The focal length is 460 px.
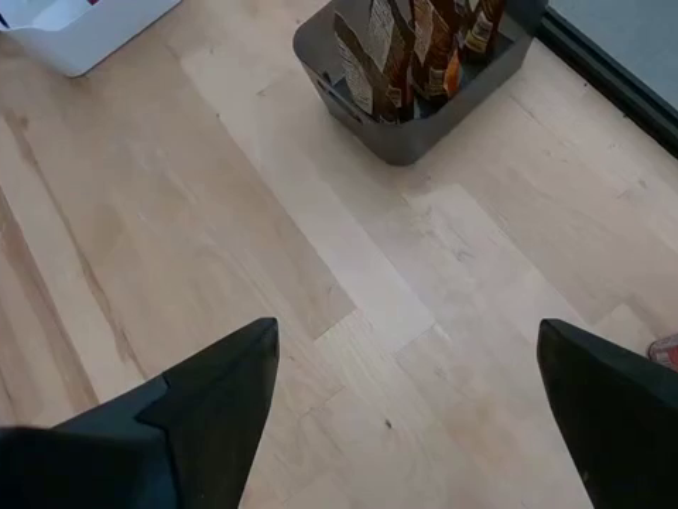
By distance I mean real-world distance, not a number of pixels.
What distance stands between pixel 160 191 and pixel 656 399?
47.3 cm

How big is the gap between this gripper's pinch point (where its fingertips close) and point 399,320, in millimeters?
281

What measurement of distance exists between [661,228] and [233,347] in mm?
401

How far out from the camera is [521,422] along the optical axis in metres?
0.34

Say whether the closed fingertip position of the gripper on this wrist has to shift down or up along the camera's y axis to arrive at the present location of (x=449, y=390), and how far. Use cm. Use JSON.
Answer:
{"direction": "down", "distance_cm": 9.0}

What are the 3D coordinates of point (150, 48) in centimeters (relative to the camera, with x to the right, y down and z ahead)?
(-21.5, -23.5, 53.4)

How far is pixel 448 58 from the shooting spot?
365 millimetres

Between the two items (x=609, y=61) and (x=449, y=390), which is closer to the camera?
(x=449, y=390)

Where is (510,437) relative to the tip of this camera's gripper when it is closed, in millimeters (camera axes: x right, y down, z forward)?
(115, 121, 233)

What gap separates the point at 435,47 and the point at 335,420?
0.31 metres

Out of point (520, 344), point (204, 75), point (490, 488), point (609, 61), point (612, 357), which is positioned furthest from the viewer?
point (204, 75)

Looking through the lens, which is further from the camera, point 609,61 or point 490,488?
point 609,61

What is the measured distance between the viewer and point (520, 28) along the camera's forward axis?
384 millimetres

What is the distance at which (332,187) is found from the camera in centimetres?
43.5

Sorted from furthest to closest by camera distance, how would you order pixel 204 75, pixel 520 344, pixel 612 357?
pixel 204 75
pixel 520 344
pixel 612 357

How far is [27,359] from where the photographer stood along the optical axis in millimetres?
443

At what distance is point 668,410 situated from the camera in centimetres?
6.3

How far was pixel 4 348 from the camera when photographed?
0.45 m

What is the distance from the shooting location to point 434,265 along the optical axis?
39.3cm

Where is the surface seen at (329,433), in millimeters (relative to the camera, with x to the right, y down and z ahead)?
(-7, 144, 369)

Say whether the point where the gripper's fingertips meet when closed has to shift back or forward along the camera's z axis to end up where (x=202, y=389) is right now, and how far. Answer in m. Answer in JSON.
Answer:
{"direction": "back", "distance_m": 0.038}

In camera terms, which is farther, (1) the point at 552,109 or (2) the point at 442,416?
(1) the point at 552,109

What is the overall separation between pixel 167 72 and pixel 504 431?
1.625ft

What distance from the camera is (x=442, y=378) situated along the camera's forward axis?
1.193 feet

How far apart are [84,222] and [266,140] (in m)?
0.20

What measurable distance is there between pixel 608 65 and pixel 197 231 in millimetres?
412

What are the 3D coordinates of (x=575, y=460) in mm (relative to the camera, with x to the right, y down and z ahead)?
(46, 40, 86)
